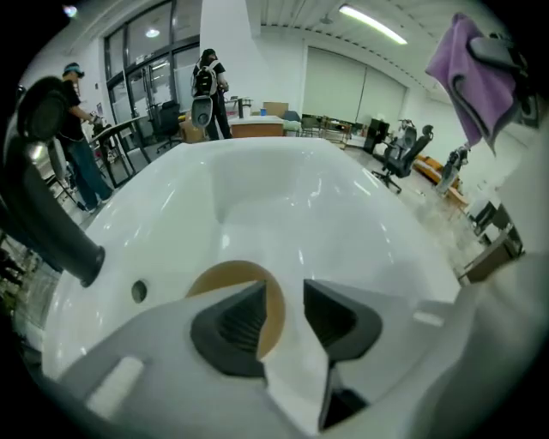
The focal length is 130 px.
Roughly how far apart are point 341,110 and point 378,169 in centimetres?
207.3

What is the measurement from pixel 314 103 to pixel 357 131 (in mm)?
1674

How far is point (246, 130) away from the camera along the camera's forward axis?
0.857m

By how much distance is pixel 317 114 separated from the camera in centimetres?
294.7

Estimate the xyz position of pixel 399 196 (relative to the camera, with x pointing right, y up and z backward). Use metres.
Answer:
(1.915, 0.341, -1.681)

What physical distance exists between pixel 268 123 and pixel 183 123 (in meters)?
2.651

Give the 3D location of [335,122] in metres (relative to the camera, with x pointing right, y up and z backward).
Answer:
(1.512, 2.683, -3.009)

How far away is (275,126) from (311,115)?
3086 millimetres

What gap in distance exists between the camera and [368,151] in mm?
3419

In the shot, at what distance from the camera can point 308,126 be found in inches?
119.17

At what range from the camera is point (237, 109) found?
7.319 ft

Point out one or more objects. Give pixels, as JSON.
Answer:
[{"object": "sink", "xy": [292, 198]}, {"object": "bowl", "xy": [230, 277]}]

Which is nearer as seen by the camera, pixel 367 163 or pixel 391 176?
pixel 391 176

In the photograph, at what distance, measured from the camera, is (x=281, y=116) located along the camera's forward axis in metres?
2.737

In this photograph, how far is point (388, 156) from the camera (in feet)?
4.910

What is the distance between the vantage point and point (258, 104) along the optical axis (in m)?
2.522
